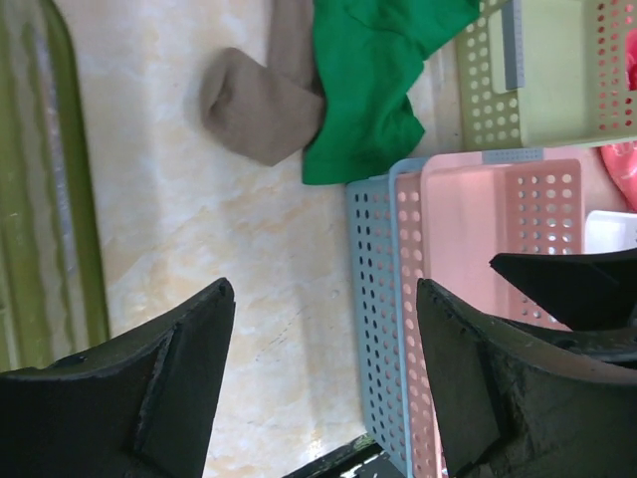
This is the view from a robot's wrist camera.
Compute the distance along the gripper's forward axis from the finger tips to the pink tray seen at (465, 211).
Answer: 21.2 cm
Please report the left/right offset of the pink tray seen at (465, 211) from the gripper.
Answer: 14.9 cm right
